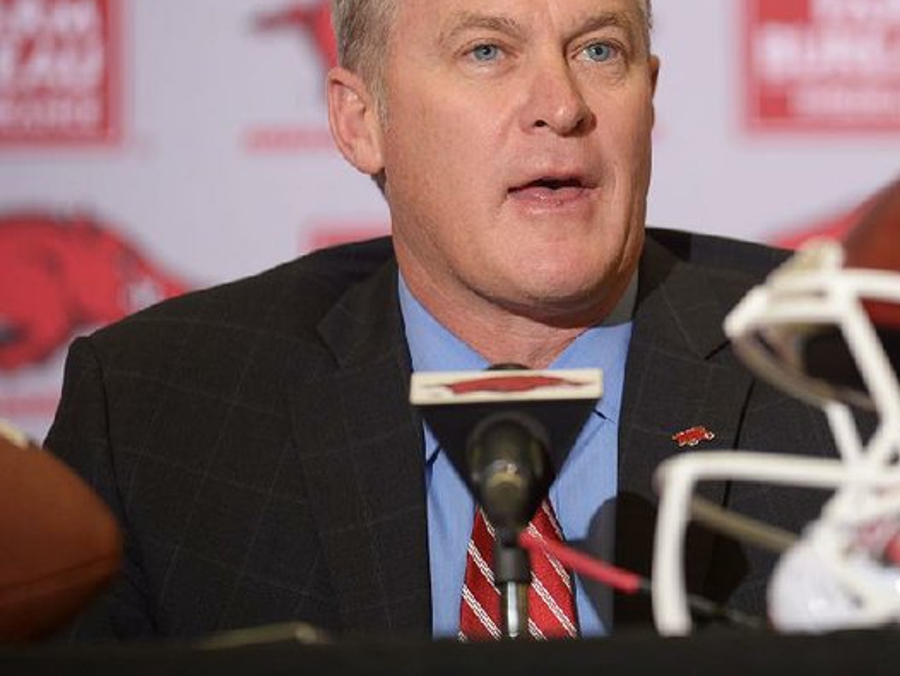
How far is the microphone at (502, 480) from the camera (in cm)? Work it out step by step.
Edge pixels: (509, 365), (511, 638)
Actual span parallel to the image plane ≈ 13.5 cm
Apparent span = sqrt((511 - 509)^2 + (638 - 365)^2) = 273 px
Focal length ≈ 8130 px
Distance = focal length * actual span / apparent span = 8130 * 13.5 / 273 = 402.0 cm
